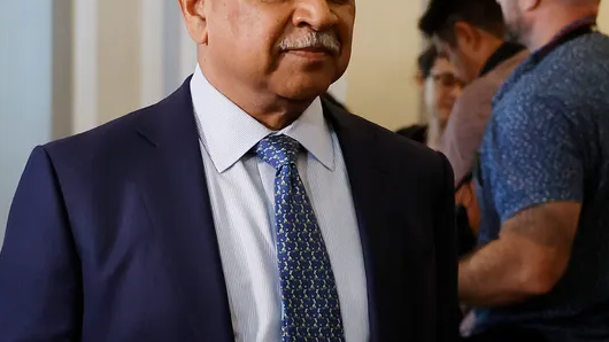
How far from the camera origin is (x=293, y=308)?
6.07 ft

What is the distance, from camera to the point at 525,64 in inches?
115

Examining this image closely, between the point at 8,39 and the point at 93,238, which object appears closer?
the point at 93,238

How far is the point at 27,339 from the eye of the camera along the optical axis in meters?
1.83

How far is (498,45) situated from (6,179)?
2.48 metres

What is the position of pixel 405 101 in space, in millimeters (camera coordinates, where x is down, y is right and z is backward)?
(-234, 338, -4818)

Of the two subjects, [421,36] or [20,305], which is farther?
[421,36]

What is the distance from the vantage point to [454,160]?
3.43m

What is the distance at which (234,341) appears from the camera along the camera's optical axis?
1.82 meters

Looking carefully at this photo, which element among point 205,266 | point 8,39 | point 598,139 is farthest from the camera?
point 8,39

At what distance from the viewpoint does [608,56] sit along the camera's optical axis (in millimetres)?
2866

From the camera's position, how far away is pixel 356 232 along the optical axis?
197 centimetres

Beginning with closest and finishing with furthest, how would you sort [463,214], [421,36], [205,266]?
[205,266], [463,214], [421,36]

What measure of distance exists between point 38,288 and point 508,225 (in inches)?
45.1

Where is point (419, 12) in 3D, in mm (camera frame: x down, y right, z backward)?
(-531, 386, -4791)

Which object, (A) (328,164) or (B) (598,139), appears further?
(B) (598,139)

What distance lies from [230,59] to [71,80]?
362 cm

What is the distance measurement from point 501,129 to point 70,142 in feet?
3.72

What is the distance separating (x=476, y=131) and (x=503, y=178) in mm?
623

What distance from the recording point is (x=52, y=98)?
5428 mm

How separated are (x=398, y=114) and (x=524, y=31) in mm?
1834

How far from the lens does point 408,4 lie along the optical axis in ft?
15.7

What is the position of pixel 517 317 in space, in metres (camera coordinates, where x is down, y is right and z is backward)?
(0.29, 0.42, -2.82)
